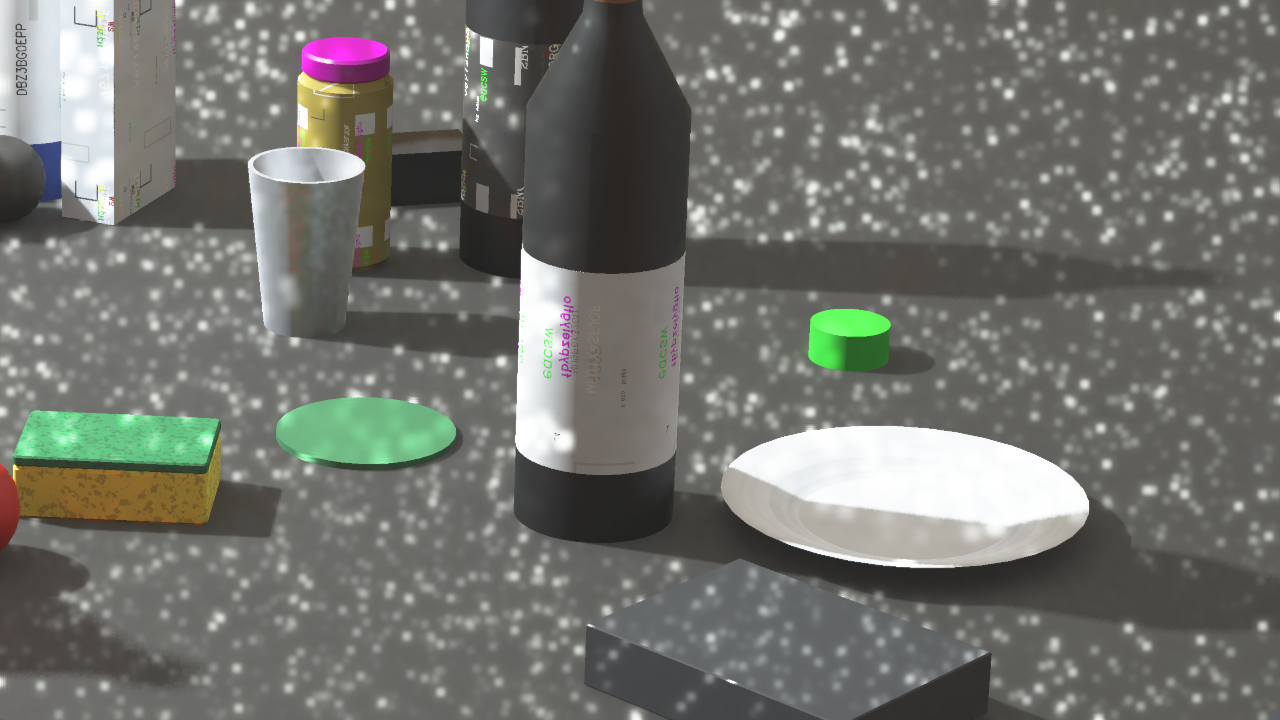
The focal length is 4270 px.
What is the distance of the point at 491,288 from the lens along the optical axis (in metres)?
2.690

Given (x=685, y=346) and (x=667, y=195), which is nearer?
(x=667, y=195)

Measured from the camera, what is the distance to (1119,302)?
2.713 meters

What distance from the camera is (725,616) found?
2150mm

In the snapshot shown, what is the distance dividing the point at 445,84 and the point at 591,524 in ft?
2.754

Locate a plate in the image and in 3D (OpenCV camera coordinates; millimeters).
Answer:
(905,496), at (148, 76, 2386)

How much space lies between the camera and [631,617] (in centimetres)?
214.4

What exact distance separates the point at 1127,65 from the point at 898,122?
0.245 meters

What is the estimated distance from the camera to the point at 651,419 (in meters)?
2.303

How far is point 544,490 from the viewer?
7.598 feet

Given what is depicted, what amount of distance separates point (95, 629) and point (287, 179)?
19.59 inches

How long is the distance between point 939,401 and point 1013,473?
145 mm

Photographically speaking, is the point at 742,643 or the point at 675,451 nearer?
the point at 742,643

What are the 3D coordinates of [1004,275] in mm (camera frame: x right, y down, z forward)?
(235, -54, 2753)

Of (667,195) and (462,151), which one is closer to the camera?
(667,195)

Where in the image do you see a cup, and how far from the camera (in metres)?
(305, 236), 2.564 metres

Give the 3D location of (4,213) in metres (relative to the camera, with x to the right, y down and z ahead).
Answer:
(-0.408, -0.094, 2.747)

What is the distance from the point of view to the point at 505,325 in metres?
2.629

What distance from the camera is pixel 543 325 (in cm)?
228.5
